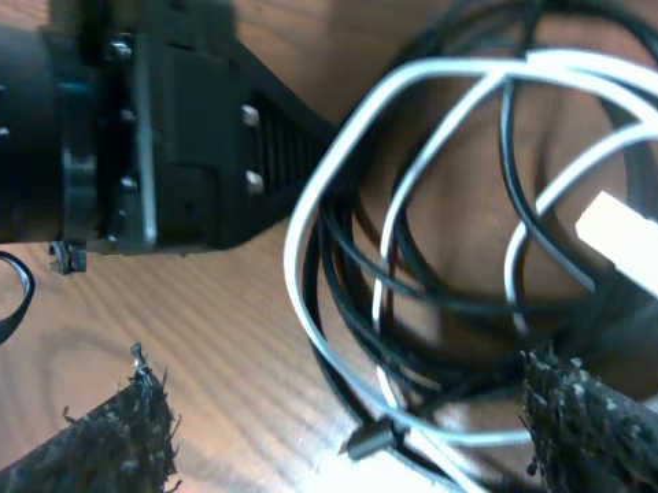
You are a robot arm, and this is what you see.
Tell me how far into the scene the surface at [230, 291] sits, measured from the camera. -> 21.7cm
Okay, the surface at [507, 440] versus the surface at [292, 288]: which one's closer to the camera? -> the surface at [507, 440]
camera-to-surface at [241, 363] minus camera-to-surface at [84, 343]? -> -6.4cm
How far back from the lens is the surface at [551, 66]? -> 15.3cm
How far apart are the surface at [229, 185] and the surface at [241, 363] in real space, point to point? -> 10.3cm
